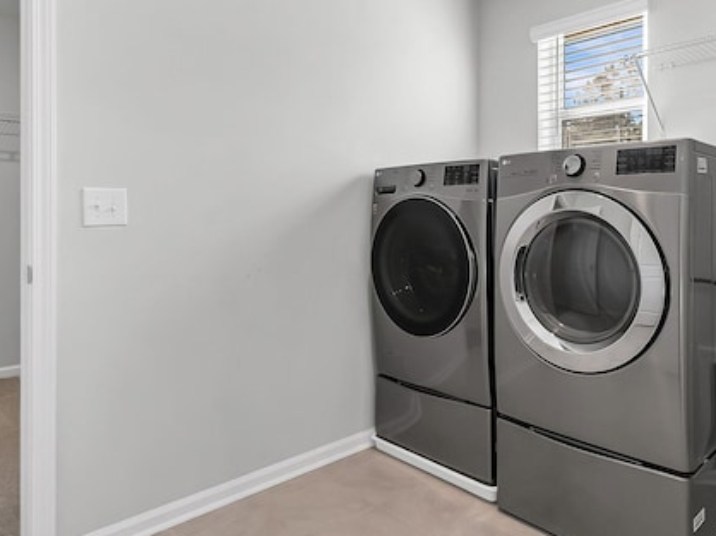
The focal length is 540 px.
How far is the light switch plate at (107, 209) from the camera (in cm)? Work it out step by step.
Edge pixels: (82, 207), (127, 207)
Actual span ≈ 14.1 cm
Span in the image = 127 - 82 = 45 px
Distance = focal length · actual span / span in the image = 540 · 14.1 / 45 = 169.2 cm
